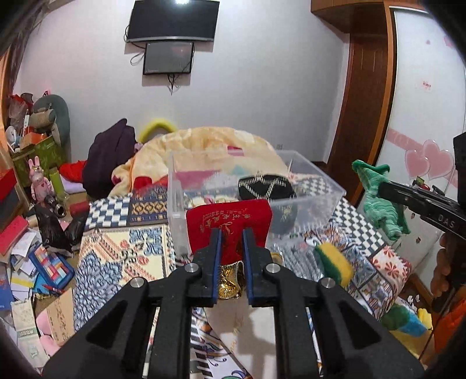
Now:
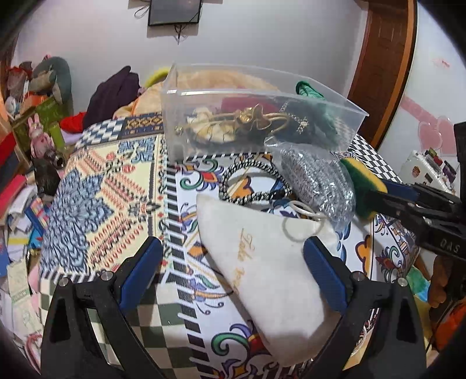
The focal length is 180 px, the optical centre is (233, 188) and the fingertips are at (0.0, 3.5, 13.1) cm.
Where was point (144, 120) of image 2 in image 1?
[148, 205]
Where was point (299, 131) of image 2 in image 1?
[283, 219]
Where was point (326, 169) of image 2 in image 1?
[302, 259]
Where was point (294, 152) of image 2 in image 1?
[276, 249]
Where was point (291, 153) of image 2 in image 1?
[274, 250]
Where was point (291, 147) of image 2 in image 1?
[275, 244]
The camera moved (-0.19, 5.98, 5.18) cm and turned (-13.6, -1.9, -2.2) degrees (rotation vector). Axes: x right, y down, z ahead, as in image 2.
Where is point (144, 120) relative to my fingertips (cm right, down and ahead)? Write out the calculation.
Match in image 1: (148, 205)
Lens distortion: too large to triangulate
Estimated depth ≈ 23.6 cm
Right of the camera ≈ -13.5 cm
Down from the camera ≈ -10.3 cm
Offset = (right, down, depth) − fingertips = (-13.5, -10.3, 23.6) − (0.0, 3.5, 13.1) = (-13.5, -13.8, 10.5) cm
Would the fingertips close on that exact spot? no
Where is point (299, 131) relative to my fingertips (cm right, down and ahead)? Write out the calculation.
Match in image 1: (283, 219)
Lens distortion: too large to triangulate
Estimated depth ≈ 18.6 cm
Right of the camera ≈ 7.5 cm
Down from the camera ≈ -6.4 cm
Offset = (right, down, depth) − fingertips = (7.5, -6.4, 18.6) − (0.0, 3.5, 13.1) = (7.5, -9.9, 5.5) cm
Would the fingertips close on that exact spot? no
